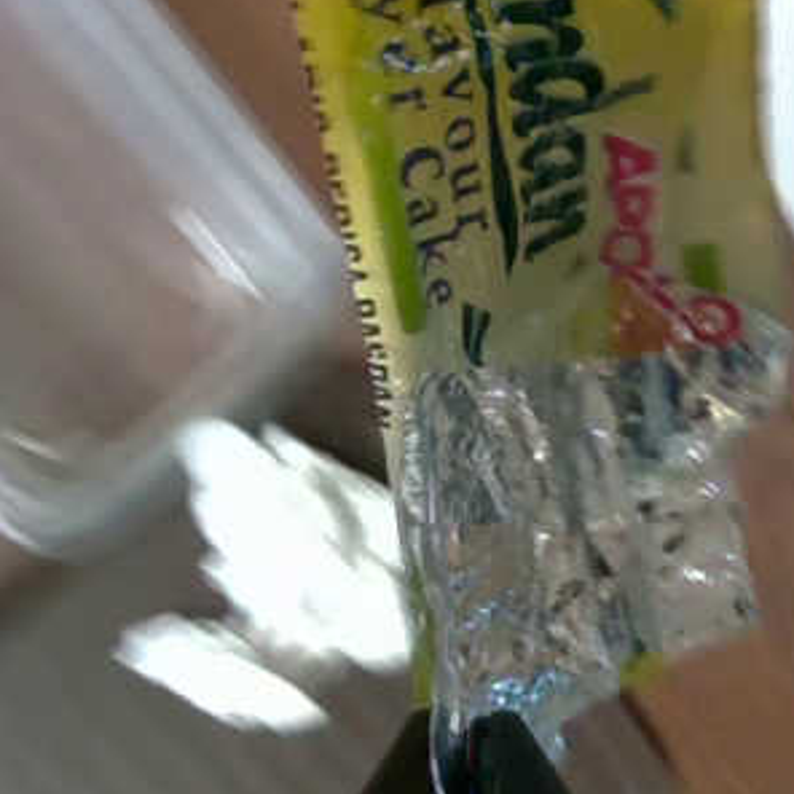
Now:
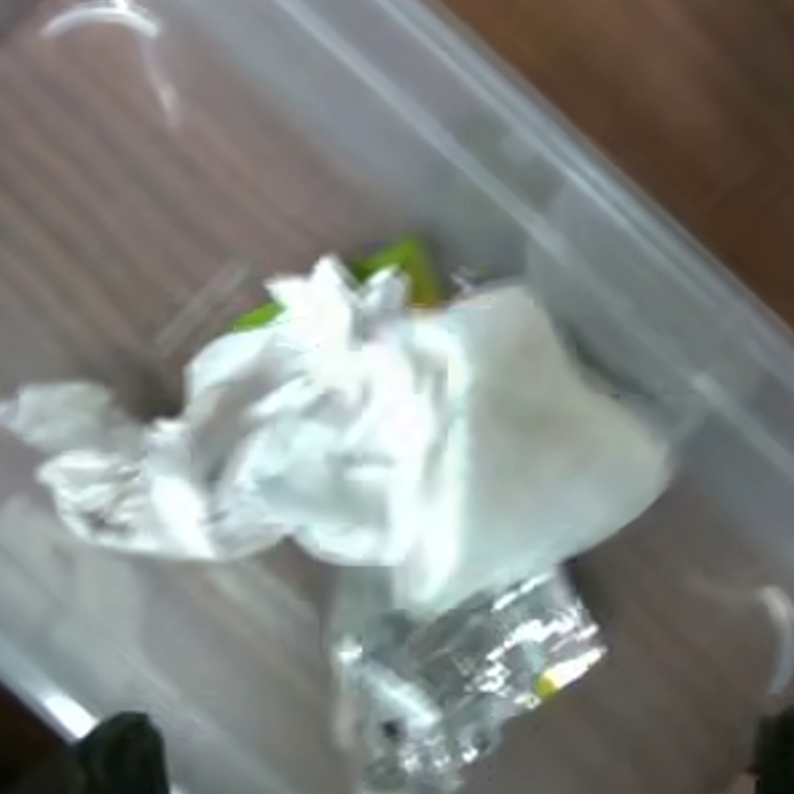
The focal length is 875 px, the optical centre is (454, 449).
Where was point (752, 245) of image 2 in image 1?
[229, 41]
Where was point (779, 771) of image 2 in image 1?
on the gripper
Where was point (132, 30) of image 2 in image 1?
out of view
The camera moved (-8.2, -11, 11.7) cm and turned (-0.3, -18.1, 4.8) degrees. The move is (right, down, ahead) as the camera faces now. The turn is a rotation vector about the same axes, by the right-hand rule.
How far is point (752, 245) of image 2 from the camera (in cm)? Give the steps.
In image 1: (229, 41)
Lens distortion: small
Corrected for the turn = (229, 41) rotated by (0.3, 18.1, -4.8) degrees = (478, 58)
Disparity in x = 478 - 752 = -274 px
Pixels from centre = 478 - 454 = 24 px
Depth = (focal length * move right - pixels from centre * move ahead) / disparity = (875 * (-8.2) - 24 * 11.7) / (-274) = (-7175 - 280.8) / (-274) = -7455.8 / (-274) = 27.2 cm
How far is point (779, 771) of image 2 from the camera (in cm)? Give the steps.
In image 1: it moves with the camera, so can't triangulate
Depth by eye ≈ 8.3 cm
